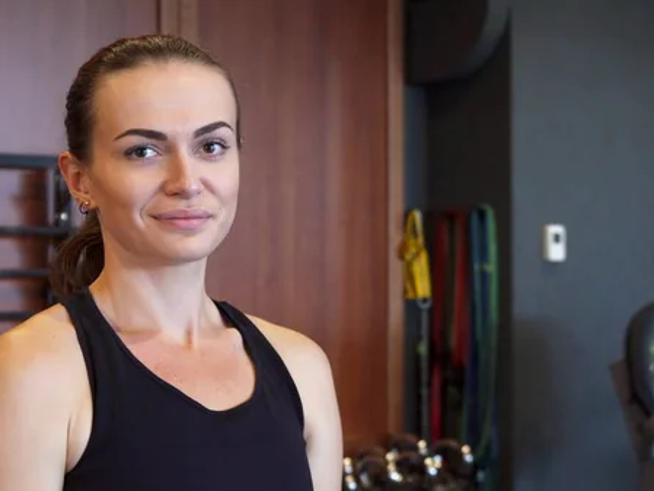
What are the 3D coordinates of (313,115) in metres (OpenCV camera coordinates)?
(-0.04, -0.39, 2.98)

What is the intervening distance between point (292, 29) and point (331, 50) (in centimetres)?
14

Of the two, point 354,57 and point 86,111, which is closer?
point 86,111

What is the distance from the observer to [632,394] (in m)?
2.38

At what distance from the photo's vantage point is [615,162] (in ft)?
9.80

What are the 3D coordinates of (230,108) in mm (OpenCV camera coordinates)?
(-101, -144, 1043)

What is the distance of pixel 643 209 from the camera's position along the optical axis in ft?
9.97

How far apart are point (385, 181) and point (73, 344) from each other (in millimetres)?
2233

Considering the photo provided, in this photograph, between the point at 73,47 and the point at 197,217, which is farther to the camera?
the point at 73,47

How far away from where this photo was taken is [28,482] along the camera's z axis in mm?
877

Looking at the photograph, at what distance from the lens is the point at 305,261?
2.97m

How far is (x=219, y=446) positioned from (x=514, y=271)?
6.55 feet

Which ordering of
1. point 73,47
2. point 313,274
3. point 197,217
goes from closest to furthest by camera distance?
point 197,217 < point 73,47 < point 313,274

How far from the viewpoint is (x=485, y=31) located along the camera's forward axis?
2816 mm

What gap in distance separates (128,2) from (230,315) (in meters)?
1.70

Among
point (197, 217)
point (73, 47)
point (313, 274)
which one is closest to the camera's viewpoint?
point (197, 217)

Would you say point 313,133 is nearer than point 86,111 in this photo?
No

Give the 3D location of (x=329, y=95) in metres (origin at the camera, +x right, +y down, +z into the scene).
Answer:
(0.01, -0.45, 3.01)

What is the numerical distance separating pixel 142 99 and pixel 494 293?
2069mm

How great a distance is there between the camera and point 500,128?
290 centimetres

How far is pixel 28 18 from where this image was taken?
2467 millimetres

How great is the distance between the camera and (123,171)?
0.97 m

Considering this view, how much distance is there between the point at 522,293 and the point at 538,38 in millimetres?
736
